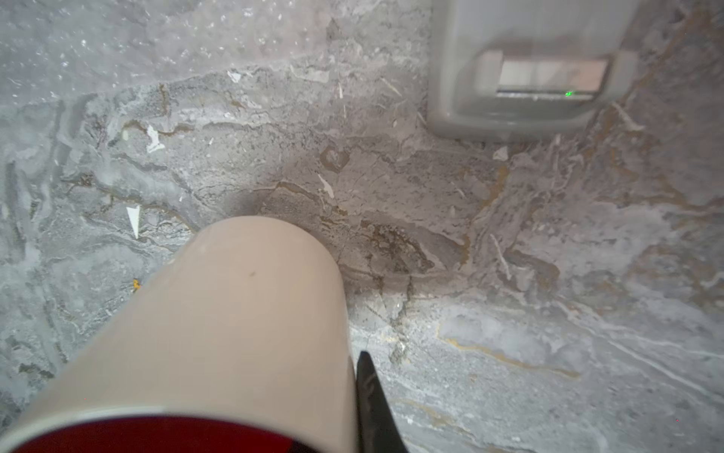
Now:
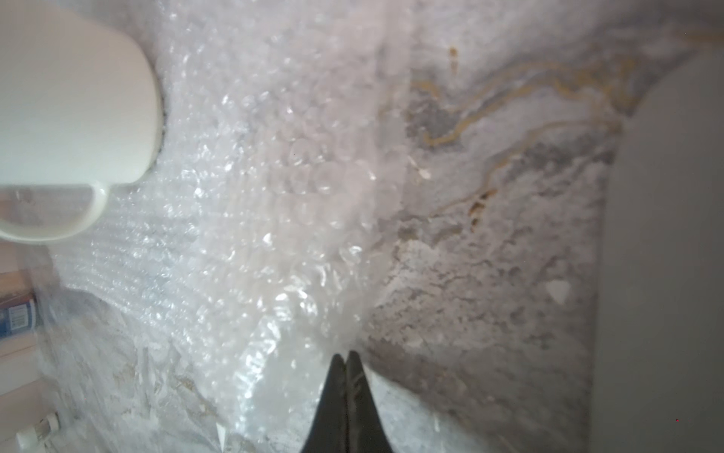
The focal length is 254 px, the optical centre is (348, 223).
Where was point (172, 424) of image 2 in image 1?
[60, 245]
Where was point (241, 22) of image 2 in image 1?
out of view
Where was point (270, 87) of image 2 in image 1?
out of view
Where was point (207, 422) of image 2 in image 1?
[112, 214]
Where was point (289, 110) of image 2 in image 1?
out of view
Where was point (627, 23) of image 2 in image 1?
out of view
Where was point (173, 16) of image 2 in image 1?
out of view
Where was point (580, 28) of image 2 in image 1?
out of view
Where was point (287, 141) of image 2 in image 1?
out of view
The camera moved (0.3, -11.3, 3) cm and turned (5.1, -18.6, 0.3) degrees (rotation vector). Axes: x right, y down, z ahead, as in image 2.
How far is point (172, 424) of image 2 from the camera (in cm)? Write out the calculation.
Same point in image 1: (60, 245)
Lens distortion: small, but non-square pixels can throw off triangulation
Depth by eye ≈ 19.7 cm
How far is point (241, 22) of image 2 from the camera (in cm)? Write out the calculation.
Same point in image 1: out of view, so can't triangulate
Depth by eye ≈ 11.1 cm
